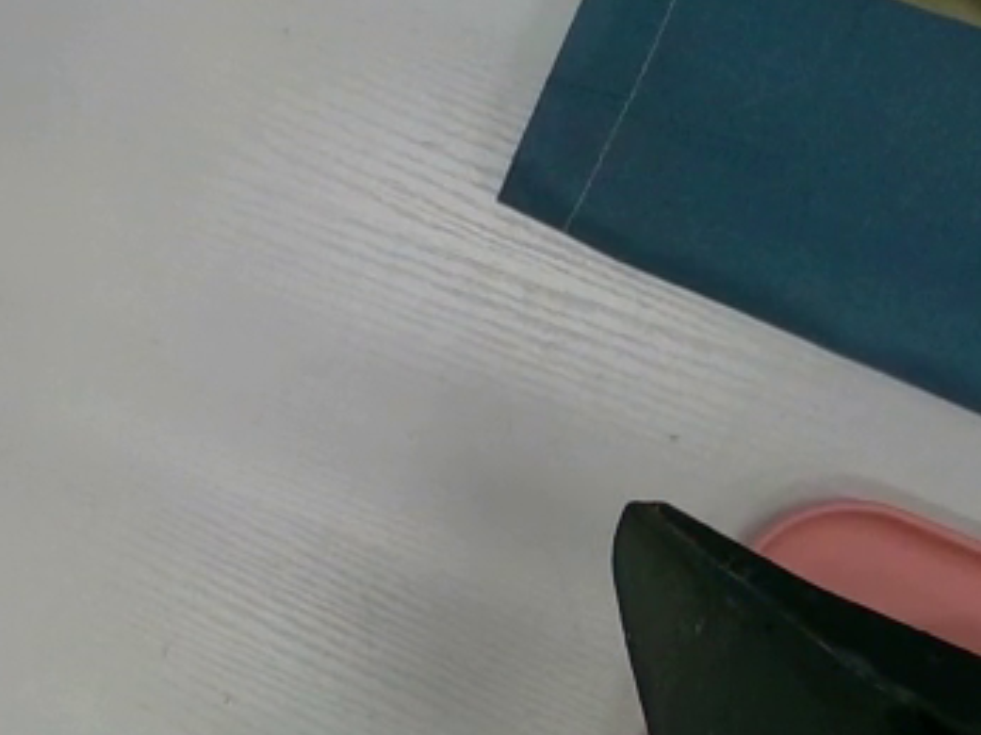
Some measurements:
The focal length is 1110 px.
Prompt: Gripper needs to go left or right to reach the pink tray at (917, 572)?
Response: right

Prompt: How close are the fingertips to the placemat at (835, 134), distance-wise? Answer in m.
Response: 0.232 metres

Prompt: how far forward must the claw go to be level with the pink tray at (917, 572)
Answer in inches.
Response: 3.0 inches

